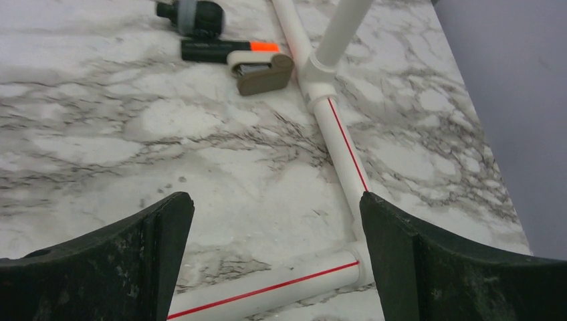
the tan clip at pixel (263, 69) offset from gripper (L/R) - left by 1.7 centimetres
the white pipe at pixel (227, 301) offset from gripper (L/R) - left by 3.2 centimetres
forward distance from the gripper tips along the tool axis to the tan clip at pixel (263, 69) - 17.6 centimetres
